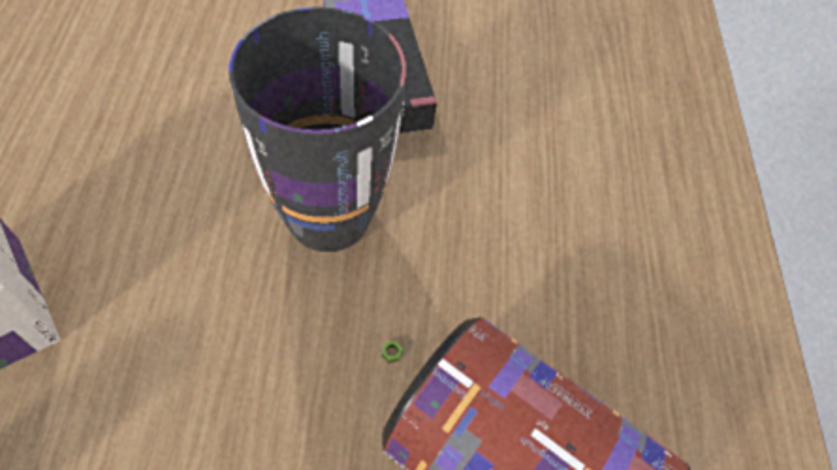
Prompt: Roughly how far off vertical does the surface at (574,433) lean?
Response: 80°

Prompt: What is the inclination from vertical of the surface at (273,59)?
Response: 2°

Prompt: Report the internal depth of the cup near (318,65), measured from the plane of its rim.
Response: 11.3 cm

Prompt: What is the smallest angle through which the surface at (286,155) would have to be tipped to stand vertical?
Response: 1°

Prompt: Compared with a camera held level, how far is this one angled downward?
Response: 58°

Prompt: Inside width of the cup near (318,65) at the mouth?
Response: 7.2 cm

